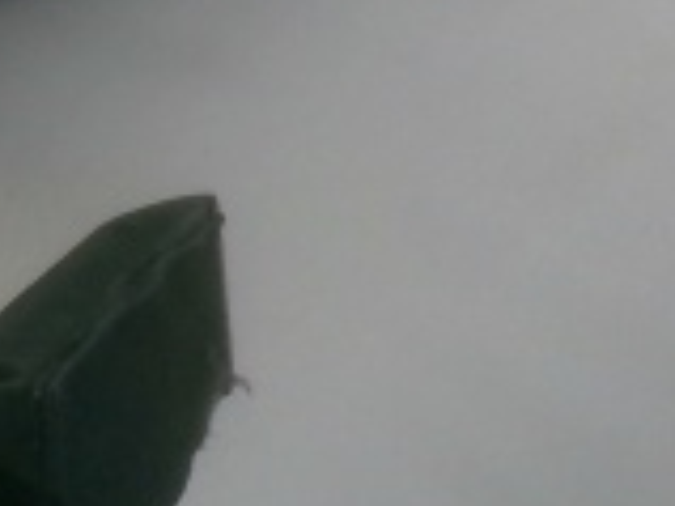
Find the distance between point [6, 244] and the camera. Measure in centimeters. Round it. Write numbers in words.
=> Twenty-eight centimetres
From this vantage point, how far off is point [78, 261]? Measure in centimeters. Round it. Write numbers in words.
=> Nine centimetres
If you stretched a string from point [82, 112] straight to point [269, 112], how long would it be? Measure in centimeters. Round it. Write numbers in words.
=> Seven centimetres
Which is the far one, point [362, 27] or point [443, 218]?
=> Point [362, 27]
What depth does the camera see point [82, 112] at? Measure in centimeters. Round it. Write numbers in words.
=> Thirty-two centimetres
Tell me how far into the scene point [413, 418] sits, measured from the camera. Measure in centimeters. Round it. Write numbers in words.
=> Twenty-one centimetres
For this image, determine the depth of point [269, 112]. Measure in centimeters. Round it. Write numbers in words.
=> Thirty centimetres
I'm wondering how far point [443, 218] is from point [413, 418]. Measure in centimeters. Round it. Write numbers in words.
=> Six centimetres
